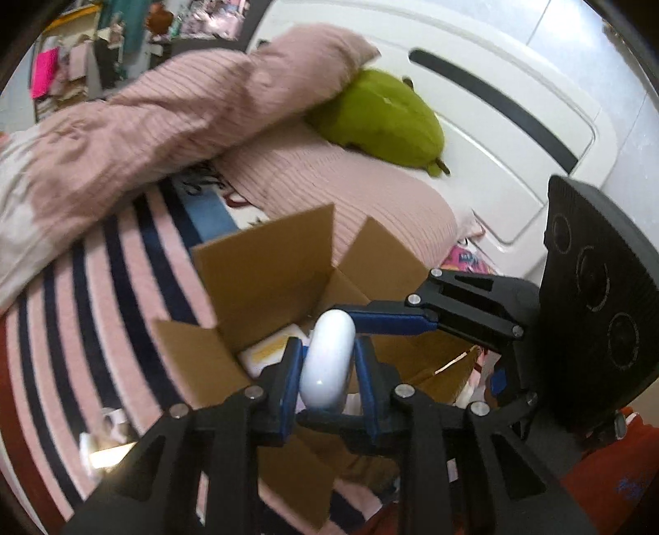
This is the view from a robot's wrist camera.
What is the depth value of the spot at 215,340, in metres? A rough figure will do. 0.17 metres
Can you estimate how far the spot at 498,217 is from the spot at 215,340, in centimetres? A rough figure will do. 64 centimetres
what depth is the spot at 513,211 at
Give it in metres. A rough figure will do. 0.48 metres
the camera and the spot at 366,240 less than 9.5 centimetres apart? no
